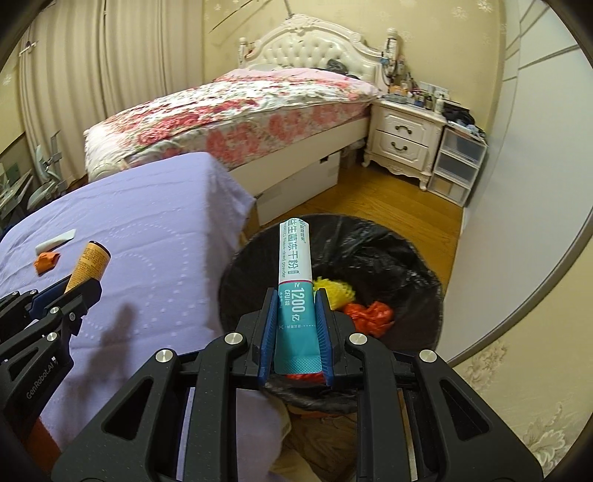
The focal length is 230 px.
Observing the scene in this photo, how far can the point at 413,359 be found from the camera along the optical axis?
6.6cm

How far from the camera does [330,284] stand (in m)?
0.33

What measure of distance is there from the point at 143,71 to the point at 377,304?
3207 millimetres

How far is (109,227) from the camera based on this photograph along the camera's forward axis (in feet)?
0.74

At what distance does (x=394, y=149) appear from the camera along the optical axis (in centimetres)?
147.2

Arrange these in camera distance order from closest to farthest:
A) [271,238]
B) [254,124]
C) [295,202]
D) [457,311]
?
[271,238]
[457,311]
[254,124]
[295,202]

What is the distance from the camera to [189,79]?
227.2cm

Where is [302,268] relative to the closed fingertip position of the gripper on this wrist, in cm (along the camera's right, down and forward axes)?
(0.2, -2.0, 0.1)

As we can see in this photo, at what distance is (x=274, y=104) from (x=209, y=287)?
2.847 ft

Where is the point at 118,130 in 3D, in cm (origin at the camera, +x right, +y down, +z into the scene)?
(-74.8, -45.5, 65.2)

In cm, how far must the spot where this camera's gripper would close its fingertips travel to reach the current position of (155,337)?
11.3

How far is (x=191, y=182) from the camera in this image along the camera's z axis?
0.956 feet

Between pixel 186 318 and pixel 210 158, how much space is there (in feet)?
1.00

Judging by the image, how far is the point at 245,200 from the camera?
0.43 meters

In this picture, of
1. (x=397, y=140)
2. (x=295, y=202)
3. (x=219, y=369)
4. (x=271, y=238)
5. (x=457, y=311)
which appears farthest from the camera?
(x=397, y=140)

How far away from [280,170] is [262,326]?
1.01 meters

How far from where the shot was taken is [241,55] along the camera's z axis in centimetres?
212.8

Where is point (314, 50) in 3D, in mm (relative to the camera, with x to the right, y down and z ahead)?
(164, -1798, 1628)

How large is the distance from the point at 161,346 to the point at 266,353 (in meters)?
0.11

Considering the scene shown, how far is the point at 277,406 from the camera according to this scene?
0.644 ft

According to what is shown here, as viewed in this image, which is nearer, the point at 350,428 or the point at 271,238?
the point at 271,238

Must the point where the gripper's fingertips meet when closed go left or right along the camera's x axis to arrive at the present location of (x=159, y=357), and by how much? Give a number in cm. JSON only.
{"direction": "left", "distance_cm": 4.9}

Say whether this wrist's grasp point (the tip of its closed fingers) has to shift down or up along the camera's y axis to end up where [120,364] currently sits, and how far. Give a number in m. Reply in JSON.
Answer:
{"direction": "down", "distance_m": 0.058}

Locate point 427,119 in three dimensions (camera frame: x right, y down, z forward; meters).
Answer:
(0.871, -0.800, 1.196)

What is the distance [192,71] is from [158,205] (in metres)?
3.22

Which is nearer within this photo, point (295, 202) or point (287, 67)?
point (295, 202)
